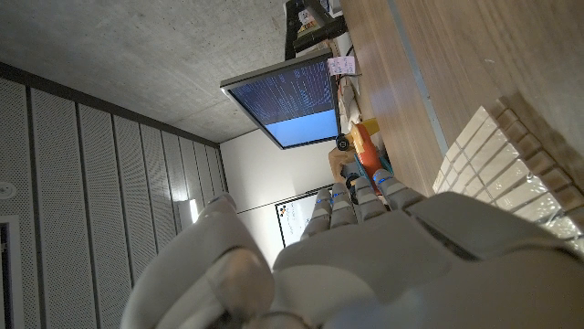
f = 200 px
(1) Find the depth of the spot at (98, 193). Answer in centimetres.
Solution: Looks like 126.0 centimetres.
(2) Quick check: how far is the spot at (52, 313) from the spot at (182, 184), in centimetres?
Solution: Estimated: 109.0 centimetres.
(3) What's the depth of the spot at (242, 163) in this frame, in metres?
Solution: About 2.531 metres from the camera.
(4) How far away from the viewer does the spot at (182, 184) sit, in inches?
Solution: Depth: 75.1 inches.
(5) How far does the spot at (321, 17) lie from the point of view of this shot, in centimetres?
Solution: It's about 65.6 centimetres away.
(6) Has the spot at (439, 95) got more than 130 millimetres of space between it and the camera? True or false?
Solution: true
